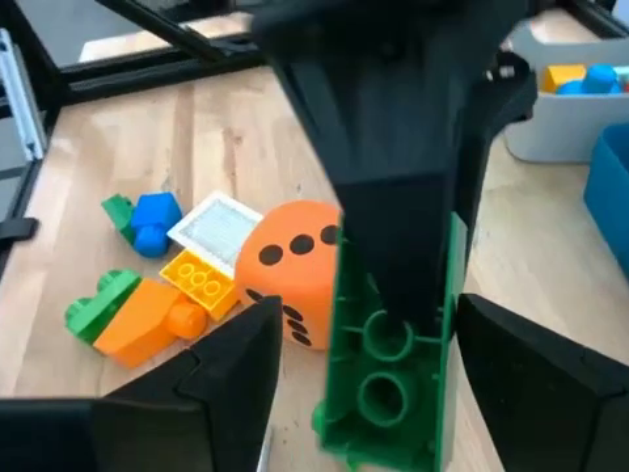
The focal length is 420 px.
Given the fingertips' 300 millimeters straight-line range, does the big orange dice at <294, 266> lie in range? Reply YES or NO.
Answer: YES.
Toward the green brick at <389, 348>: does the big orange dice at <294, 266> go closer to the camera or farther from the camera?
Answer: Closer.
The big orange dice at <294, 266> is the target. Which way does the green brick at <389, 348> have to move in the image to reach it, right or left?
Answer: Left.
